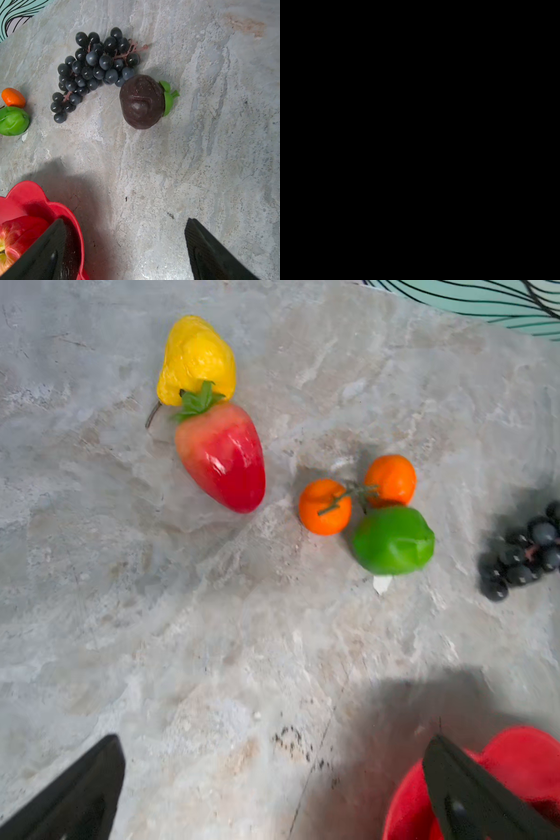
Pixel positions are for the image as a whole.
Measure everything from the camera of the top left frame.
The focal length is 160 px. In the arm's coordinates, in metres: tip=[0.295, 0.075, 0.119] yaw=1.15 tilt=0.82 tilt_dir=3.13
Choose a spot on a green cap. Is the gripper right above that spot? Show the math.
Green cap: at (169, 102)
Where the gripper would land: (158, 205)
Error right in the picture ~ 0.025 m
Error up in the picture ~ 0.108 m
Picture right, in the arm's axes = (cos(yaw), sin(yaw)) = (cos(1.15), sin(1.15)) = (0.408, 0.913)
Picture up, in the arm's axes = (-sin(yaw), cos(yaw)) = (-0.913, 0.408)
Move = error right * picture right + error up * picture up = 0.025 * (0.408, 0.913) + 0.108 * (-0.913, 0.408) = (-0.088, 0.067) m
Target = tip + move = (0.295, 0.075) + (-0.088, 0.067) = (0.207, 0.142) m
Length of the move = sqrt((-0.088)**2 + 0.067**2) = 0.111 m
Lined up (within 0.02 m)? 0.111 >= 0.02, so no
